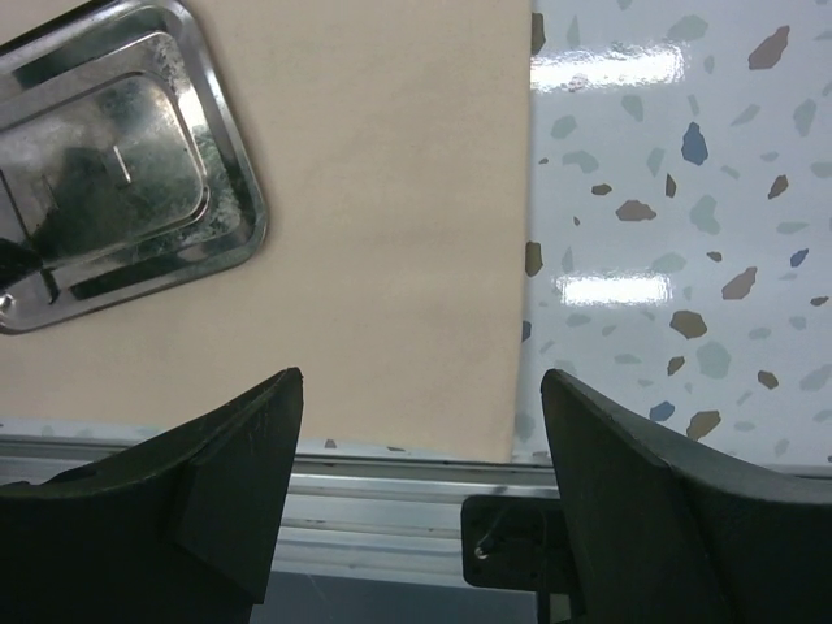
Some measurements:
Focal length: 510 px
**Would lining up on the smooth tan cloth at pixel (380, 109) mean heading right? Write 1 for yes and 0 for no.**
0

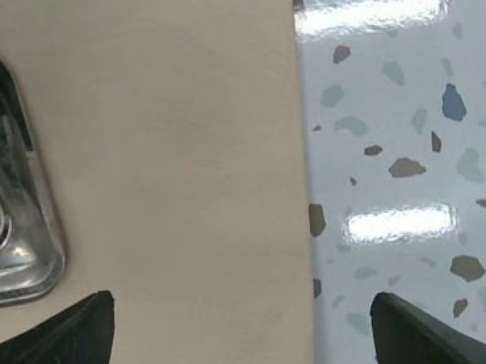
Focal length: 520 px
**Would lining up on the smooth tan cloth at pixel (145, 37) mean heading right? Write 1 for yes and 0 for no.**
0

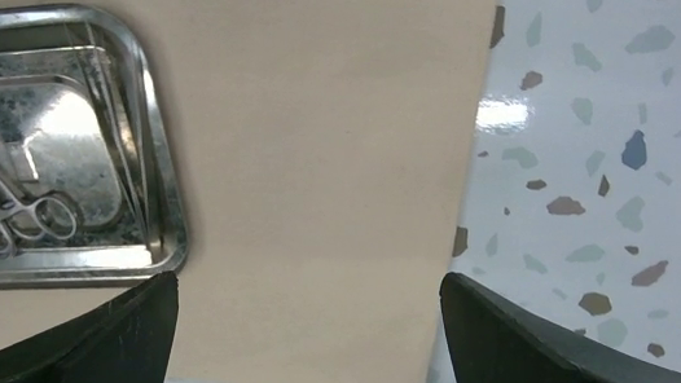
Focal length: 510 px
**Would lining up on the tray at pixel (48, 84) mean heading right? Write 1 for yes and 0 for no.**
0

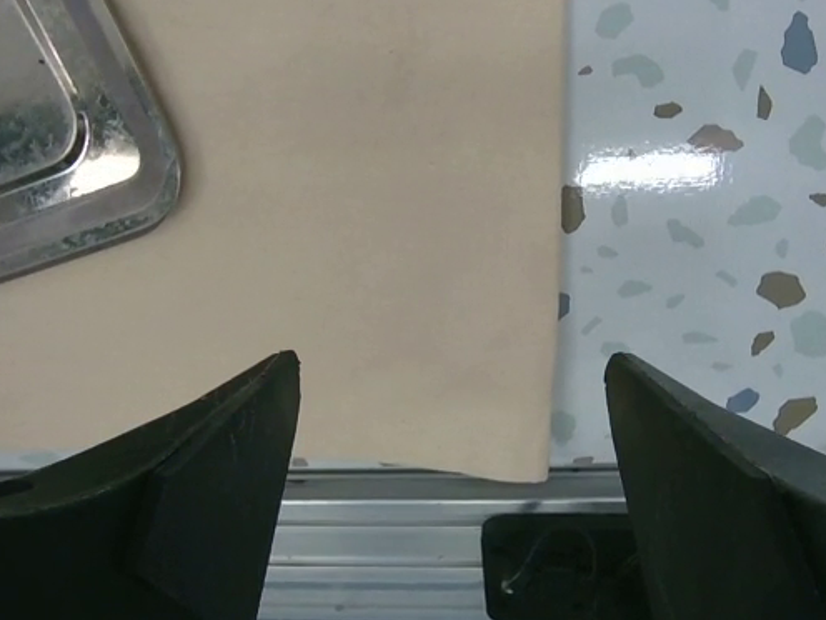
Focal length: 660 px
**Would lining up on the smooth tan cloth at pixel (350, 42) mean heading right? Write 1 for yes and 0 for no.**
0

